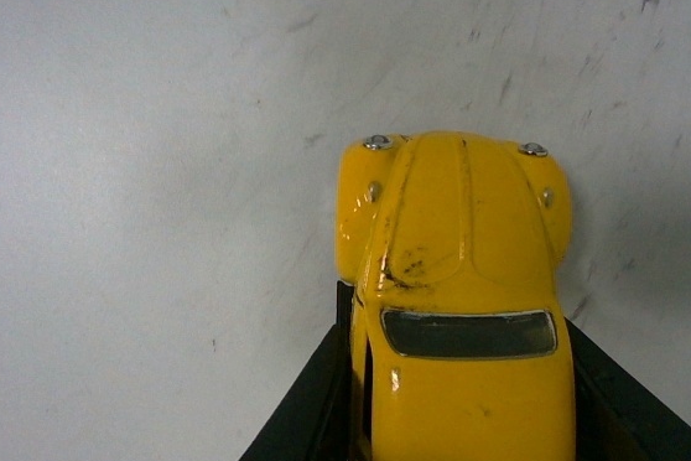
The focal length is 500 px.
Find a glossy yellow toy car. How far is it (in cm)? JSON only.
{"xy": [455, 221], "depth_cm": 8.4}
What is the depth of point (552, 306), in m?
0.085
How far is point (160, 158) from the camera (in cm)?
10.8
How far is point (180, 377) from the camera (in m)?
0.115
